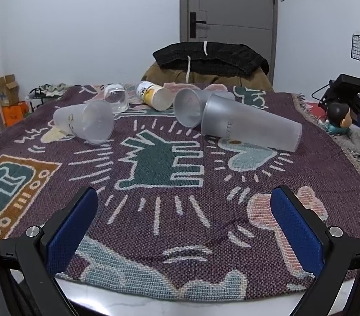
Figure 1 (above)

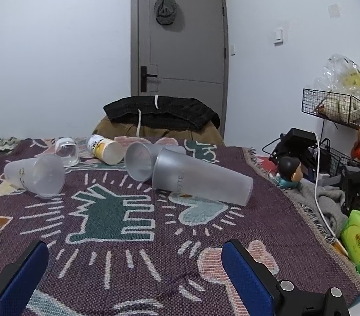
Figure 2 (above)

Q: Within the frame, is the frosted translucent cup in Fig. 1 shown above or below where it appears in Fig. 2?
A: Above
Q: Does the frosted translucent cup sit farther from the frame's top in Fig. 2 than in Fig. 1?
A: Yes
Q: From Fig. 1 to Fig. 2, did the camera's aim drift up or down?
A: Up
